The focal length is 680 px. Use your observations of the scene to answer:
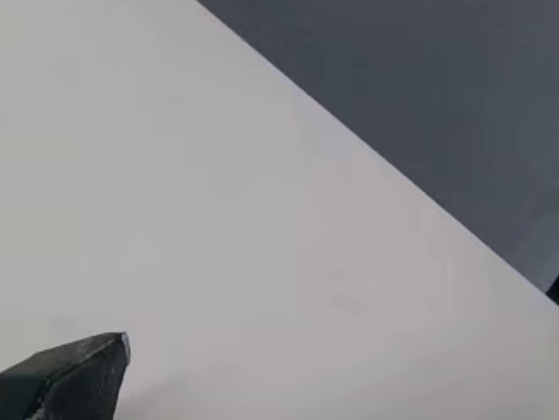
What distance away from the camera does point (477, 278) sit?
0.192m

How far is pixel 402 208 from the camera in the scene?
8.44 inches

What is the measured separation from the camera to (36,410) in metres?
0.070

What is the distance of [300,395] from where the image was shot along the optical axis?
0.139 meters

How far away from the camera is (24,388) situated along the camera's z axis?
73 millimetres
